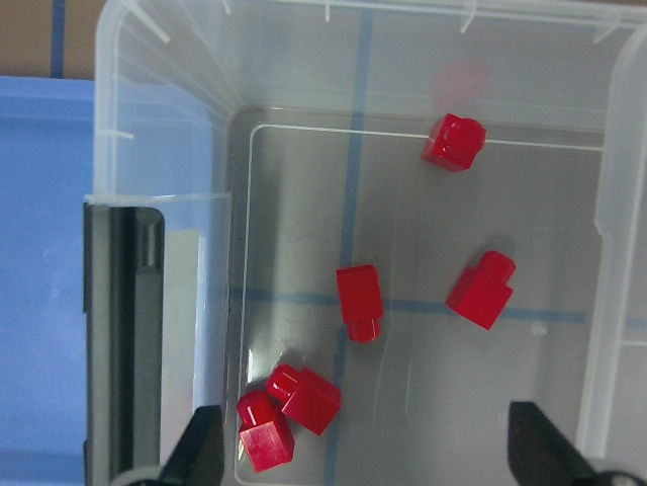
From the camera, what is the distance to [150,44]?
21.9 cm

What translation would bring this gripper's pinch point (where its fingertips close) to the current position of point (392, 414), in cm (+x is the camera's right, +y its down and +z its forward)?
(4.4, 8.6, 23.5)

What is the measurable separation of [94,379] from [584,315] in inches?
14.31

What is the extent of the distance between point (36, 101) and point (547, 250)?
412mm

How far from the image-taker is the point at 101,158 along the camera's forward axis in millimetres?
206

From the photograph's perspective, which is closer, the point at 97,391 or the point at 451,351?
the point at 97,391

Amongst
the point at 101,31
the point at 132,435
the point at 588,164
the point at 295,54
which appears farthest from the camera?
the point at 588,164

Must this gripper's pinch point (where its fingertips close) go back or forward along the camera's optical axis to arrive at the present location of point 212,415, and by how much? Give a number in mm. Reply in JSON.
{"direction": "back", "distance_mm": 24}

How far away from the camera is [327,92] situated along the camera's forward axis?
33.7 cm

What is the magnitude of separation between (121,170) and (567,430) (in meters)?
0.399

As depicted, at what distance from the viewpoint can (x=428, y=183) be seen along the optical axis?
0.377 meters

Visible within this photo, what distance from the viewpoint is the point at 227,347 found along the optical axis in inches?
15.34

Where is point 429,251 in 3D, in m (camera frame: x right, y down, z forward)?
(0.084, 0.005, 0.383)

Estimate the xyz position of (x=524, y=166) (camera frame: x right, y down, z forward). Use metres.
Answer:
(0.158, -0.062, 0.374)

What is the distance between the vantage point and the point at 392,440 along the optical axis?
0.398 m

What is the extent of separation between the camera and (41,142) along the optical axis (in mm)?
373

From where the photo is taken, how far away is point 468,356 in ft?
1.283

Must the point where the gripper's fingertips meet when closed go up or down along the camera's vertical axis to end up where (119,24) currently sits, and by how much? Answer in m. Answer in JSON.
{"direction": "up", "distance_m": 0.151}

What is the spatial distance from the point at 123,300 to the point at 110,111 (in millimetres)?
84

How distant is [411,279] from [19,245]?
0.321 m

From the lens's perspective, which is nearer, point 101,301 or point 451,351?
point 101,301

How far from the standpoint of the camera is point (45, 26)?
365 millimetres

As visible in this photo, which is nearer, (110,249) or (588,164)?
(110,249)

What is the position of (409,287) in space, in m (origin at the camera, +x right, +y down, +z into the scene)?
(0.069, 0.035, 0.386)

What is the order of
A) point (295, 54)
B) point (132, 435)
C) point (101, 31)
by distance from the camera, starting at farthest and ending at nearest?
point (295, 54)
point (132, 435)
point (101, 31)

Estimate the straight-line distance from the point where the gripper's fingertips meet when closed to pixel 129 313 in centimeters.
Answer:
12.1

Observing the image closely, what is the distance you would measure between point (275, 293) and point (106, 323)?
0.599 ft
